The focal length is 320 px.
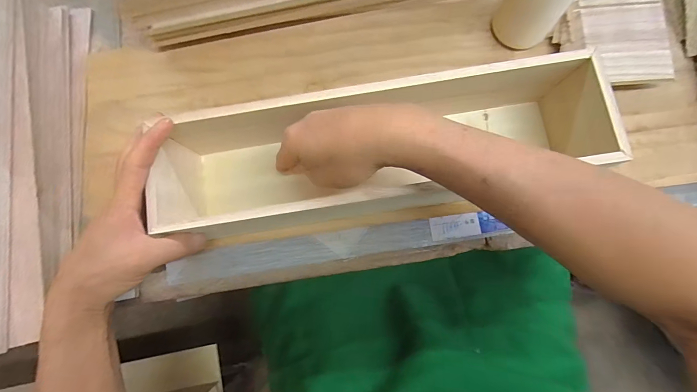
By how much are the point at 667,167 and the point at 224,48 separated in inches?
20.35

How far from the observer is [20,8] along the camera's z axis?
351mm

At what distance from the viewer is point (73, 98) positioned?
1.291 feet

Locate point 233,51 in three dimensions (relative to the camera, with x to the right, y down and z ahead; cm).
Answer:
(-14.0, -17.6, 39.4)

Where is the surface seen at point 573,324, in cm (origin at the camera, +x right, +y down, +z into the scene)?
(27.9, 15.9, 40.3)

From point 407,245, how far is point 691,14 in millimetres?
406

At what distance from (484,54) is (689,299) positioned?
1.008 feet

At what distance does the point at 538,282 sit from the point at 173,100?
19.69 inches

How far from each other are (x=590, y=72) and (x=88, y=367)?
47.6 cm

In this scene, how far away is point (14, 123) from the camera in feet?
1.05

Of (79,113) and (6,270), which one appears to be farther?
(79,113)

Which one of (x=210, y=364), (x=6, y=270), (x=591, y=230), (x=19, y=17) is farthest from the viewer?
(x=210, y=364)

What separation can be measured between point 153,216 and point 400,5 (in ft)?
1.14

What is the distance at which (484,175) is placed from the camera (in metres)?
0.19

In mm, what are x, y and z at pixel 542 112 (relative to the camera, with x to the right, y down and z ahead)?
(205, -88, 342)

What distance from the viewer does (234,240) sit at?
1.175 feet

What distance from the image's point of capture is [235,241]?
35.8cm

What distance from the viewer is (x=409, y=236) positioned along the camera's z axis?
35.6cm

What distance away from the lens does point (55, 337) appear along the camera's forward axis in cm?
24.5

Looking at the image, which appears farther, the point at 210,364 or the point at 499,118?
the point at 210,364

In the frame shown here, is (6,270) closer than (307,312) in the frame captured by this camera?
Yes

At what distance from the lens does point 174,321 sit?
1.01m

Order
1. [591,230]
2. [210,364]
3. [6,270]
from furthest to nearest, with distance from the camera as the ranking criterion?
[210,364]
[6,270]
[591,230]
